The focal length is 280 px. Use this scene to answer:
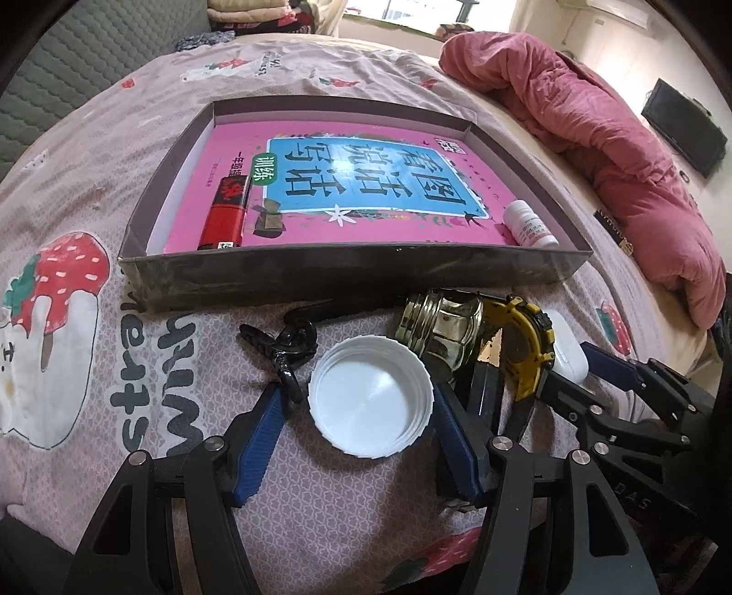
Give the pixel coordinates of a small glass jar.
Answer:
(438, 325)

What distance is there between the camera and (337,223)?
6.35 inches

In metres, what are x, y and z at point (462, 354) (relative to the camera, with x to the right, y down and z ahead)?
(0.043, 0.017, 0.113)

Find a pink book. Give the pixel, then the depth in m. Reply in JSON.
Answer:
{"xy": [366, 182], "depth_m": 0.190}

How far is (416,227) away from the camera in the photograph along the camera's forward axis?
0.173 metres

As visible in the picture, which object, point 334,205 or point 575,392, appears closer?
point 575,392

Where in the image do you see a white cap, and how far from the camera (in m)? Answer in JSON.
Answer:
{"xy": [370, 396], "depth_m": 0.111}

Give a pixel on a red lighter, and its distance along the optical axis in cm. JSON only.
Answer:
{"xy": [227, 212], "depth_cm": 13.6}

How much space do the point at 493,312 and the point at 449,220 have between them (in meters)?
0.080

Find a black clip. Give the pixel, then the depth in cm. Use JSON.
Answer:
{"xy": [286, 347], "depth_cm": 11.4}

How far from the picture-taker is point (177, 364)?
0.104 m

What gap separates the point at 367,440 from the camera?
0.336 ft

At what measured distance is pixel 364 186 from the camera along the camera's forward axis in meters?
0.187

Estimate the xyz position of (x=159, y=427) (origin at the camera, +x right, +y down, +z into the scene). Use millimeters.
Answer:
(-85, 48, 90)

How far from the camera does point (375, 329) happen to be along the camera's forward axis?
14.0 centimetres

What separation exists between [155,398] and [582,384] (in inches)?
9.77

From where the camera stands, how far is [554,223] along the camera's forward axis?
201 millimetres

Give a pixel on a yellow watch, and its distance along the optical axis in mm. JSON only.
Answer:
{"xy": [525, 347], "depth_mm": 130}

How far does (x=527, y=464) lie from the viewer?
0.062 metres

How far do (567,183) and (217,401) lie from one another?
627 mm

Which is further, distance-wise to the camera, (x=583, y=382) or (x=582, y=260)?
(x=582, y=260)

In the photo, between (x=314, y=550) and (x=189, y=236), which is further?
(x=189, y=236)
